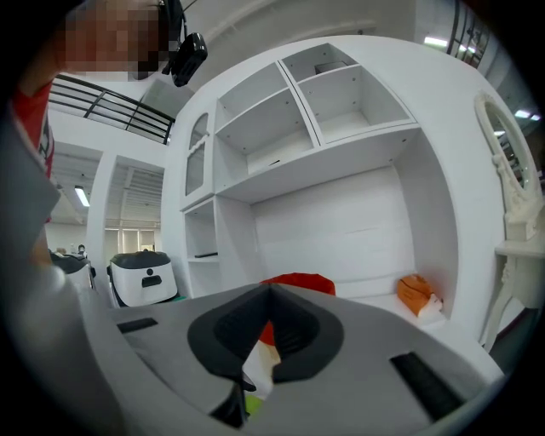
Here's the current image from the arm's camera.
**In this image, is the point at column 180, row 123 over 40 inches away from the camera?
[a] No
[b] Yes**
[b]

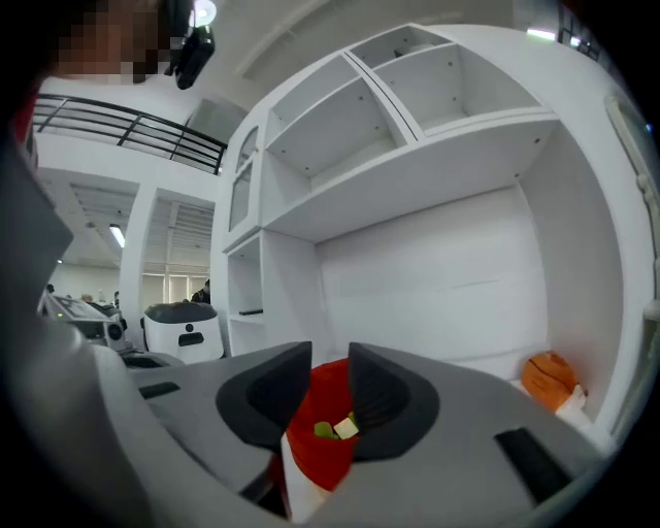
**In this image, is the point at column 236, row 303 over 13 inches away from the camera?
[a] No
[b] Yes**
[b]

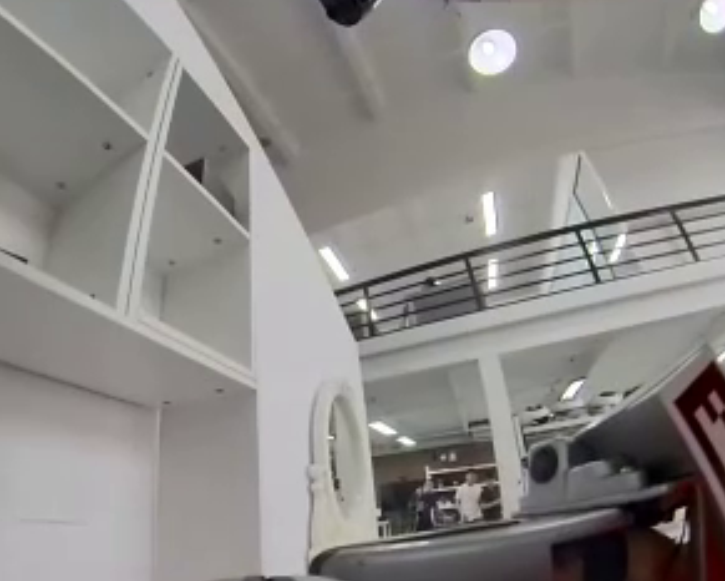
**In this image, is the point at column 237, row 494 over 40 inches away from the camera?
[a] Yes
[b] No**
[b]

